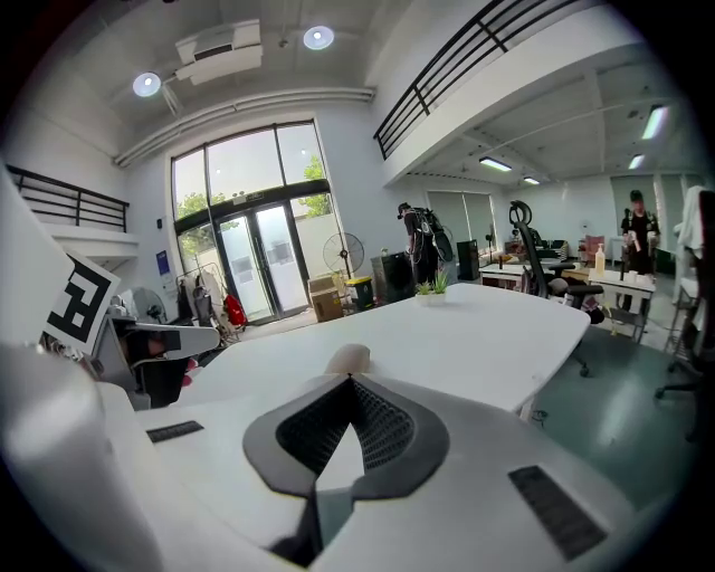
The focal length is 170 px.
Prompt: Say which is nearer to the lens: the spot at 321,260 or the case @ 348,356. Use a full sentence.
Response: Of the spot at 321,260 and the case @ 348,356, the camera is closer to the case @ 348,356.

